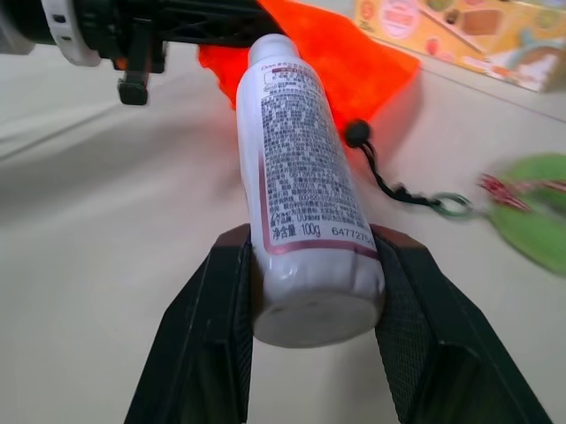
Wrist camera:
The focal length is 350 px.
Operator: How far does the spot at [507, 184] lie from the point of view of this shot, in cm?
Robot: 19.4 centimeters.
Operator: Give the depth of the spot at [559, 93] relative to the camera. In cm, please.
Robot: 29.0 centimeters.
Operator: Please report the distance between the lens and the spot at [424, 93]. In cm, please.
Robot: 29.8 centimeters.
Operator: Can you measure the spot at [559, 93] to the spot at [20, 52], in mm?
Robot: 389 millimeters.
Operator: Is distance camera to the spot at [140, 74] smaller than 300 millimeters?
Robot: Yes.
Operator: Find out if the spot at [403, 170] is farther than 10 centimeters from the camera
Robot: Yes.
